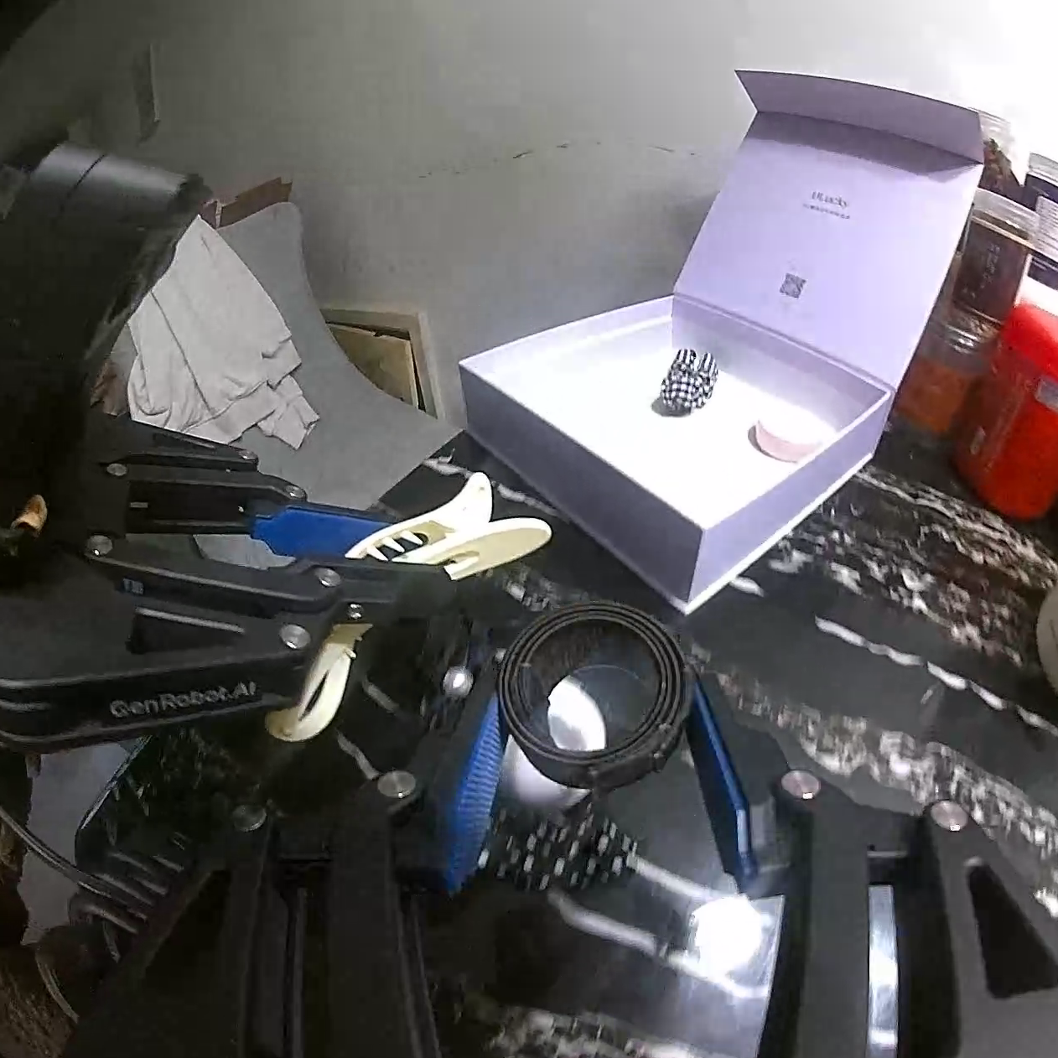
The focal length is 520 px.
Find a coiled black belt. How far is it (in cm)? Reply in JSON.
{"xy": [611, 767], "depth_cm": 9.8}
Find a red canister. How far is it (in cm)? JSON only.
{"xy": [1026, 418], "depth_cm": 26.0}
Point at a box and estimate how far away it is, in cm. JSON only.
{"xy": [821, 252], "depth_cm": 33.2}
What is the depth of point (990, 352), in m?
0.29
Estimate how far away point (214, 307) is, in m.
0.60
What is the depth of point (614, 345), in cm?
41.9
